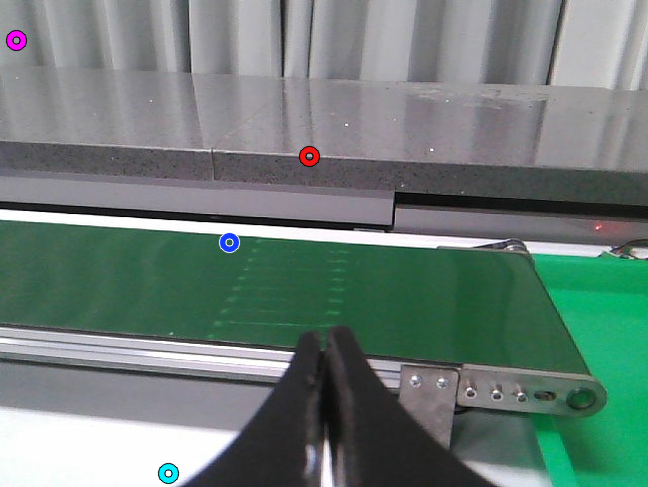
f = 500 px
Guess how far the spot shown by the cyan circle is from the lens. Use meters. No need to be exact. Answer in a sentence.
The camera is separated from the spot shown by the cyan circle by 0.31 m.
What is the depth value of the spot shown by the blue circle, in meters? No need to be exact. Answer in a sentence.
The estimated depth of the spot shown by the blue circle from the camera is 0.44 m.
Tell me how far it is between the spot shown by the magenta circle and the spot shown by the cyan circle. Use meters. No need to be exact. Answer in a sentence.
The vector from the spot shown by the magenta circle to the spot shown by the cyan circle has a length of 1.32 m.
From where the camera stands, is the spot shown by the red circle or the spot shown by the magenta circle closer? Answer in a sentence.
From the camera's viewpoint, the closer of the spot shown by the red circle and the spot shown by the magenta circle is the spot shown by the red circle.
